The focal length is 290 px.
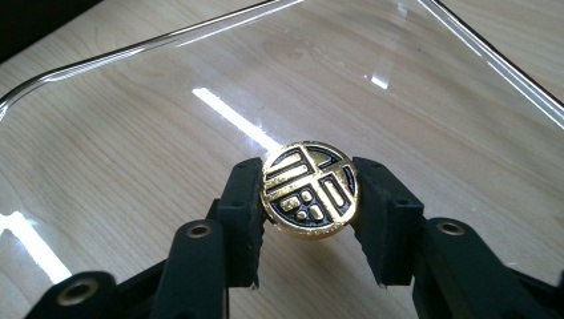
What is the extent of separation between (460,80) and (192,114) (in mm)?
158

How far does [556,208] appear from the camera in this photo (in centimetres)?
13.3

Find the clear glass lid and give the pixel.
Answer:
(166,100)

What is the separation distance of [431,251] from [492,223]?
94mm

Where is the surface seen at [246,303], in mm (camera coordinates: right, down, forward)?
(-15, 61, 122)

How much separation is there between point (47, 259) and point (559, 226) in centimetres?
23.5

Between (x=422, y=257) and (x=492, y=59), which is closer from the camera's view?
(x=422, y=257)

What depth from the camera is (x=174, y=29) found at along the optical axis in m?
0.201

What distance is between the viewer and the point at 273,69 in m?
0.179

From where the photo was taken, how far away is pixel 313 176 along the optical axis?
0.296 ft

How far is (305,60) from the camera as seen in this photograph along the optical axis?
7.14 inches

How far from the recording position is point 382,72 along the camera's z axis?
0.571 ft

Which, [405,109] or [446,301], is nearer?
[446,301]

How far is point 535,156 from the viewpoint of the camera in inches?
5.71

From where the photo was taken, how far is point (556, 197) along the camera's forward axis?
0.443ft

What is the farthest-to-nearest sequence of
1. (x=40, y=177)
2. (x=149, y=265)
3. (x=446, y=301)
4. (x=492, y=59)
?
(x=492, y=59) > (x=40, y=177) > (x=149, y=265) > (x=446, y=301)

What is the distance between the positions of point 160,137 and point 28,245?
0.079 meters

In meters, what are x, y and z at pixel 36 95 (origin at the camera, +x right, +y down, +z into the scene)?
(-0.154, -0.040, 0.180)
